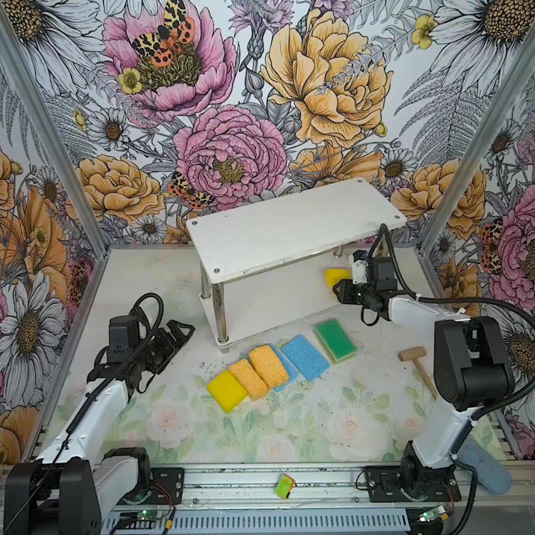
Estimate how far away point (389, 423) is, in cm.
84.6
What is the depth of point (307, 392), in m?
0.896
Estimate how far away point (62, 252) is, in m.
1.036
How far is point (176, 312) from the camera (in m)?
1.067
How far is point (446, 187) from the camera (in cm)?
110.9
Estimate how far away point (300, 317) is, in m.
0.990
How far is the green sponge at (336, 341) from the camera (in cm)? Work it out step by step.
Edge pixels: (324, 322), (348, 360)
True size ≈ 12.4 cm
Size in pixels = √((348 − 324)² + (360 − 322)²) = 45 px
Focal length ≈ 340 px
Distance = focal length × true size / size in pixels = 340 × 12.4 / 45 = 93.7 cm
